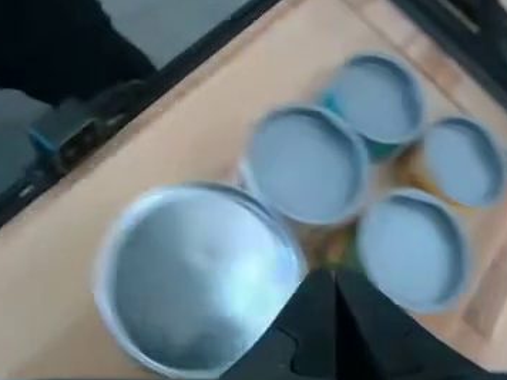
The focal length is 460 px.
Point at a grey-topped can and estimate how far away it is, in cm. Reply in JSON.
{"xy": [372, 94], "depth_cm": 28.7}
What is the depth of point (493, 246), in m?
0.493
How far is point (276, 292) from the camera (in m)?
0.244
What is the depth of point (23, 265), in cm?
35.1
